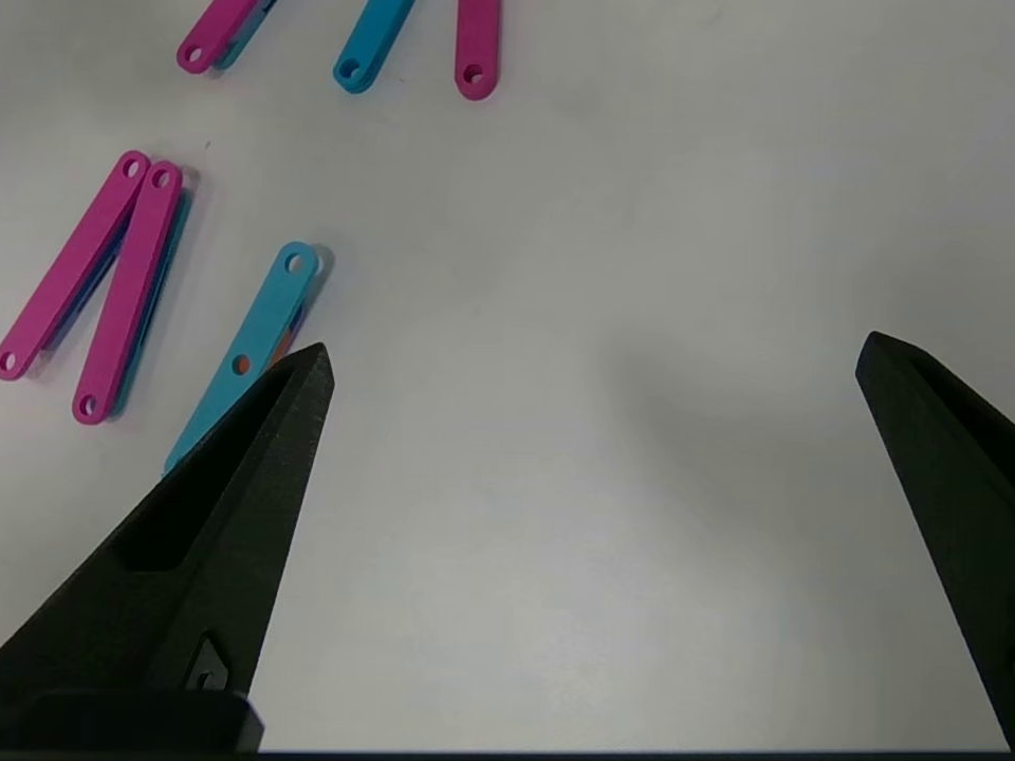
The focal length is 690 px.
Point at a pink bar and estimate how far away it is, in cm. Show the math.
Position in the image: (107, 212)
Opposite edges: (1, 378), (144, 155)
Apparent span = sqrt((144 - 1)^2 + (378 - 155)^2) = 265 px
Physical span ≈ 12.9 cm
Distance = focal length * physical span / apparent span = 690 * 12.9 / 265 = 33.6 cm
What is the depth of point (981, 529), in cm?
9.1
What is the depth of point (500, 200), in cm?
29.2
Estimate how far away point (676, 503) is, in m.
0.252
